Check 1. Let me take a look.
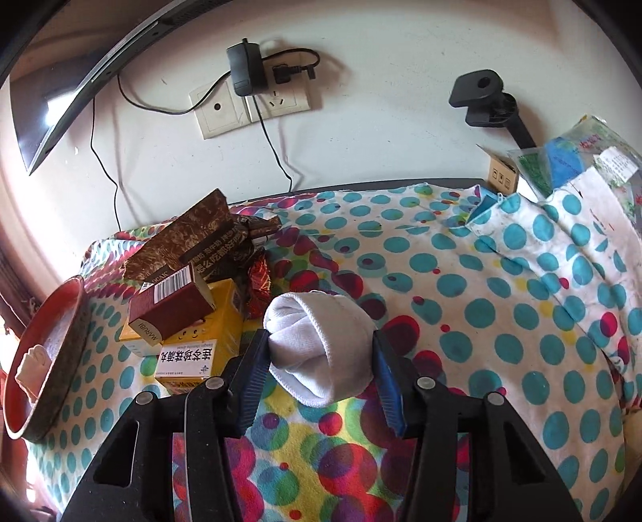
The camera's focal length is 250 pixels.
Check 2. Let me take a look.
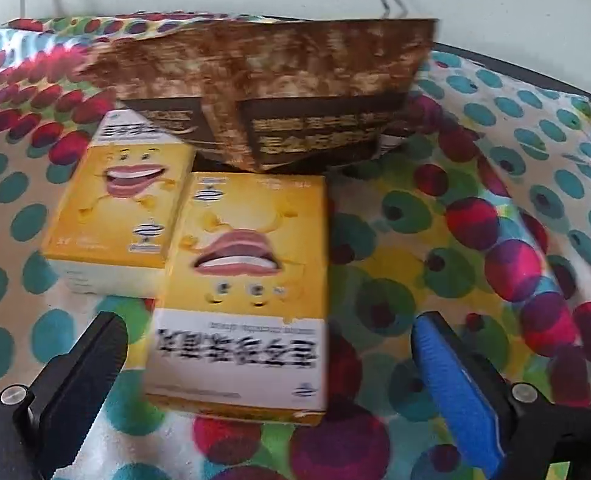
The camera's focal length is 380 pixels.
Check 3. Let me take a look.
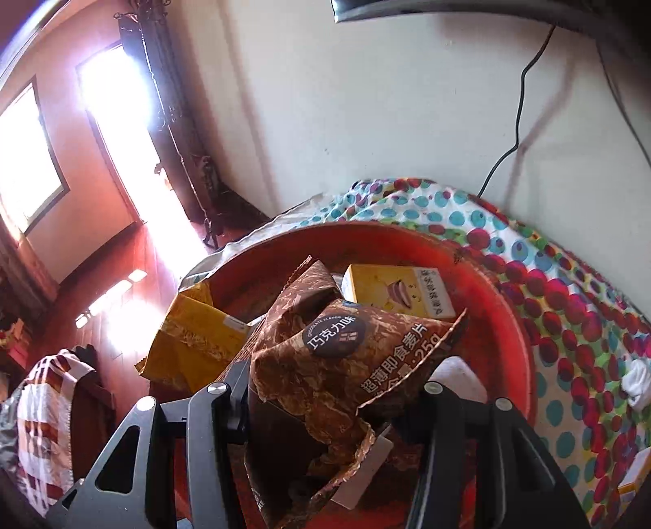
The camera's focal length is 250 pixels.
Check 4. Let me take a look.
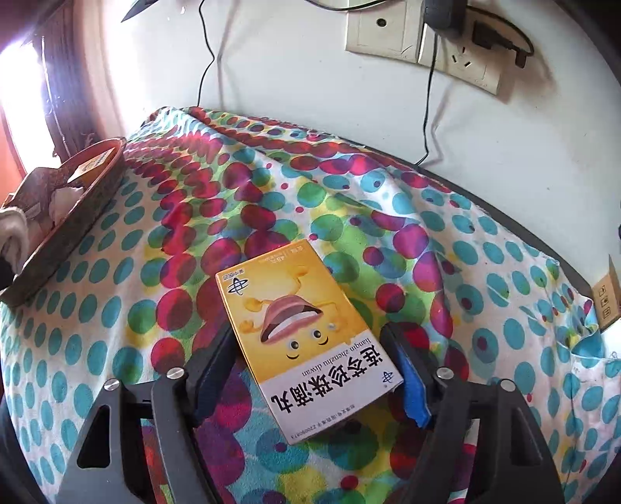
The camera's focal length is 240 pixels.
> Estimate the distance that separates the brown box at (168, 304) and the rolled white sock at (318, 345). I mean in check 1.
~10.7 centimeters.
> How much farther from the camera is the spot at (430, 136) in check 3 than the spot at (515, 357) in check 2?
23.0 centimeters.
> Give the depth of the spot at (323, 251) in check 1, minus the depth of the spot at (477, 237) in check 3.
-5.0 centimeters.
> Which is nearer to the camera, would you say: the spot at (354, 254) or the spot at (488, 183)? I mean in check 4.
The spot at (354, 254).
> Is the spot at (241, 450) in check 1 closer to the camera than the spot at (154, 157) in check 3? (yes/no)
Yes.
